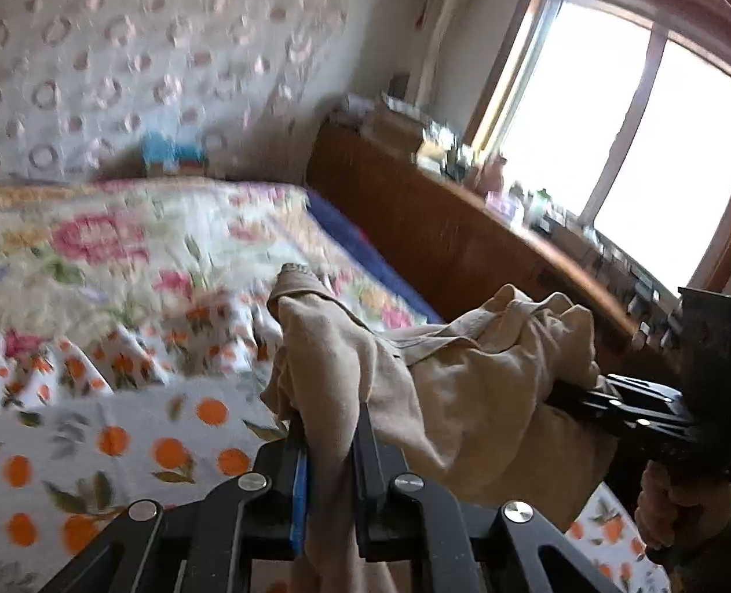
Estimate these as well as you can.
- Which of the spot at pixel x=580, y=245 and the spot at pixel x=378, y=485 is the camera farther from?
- the spot at pixel x=580, y=245
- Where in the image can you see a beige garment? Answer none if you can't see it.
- x=461, y=379
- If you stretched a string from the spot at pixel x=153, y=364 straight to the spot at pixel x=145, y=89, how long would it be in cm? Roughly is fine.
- 150 cm
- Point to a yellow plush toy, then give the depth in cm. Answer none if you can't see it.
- none
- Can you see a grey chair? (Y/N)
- N
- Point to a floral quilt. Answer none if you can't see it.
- x=108, y=240
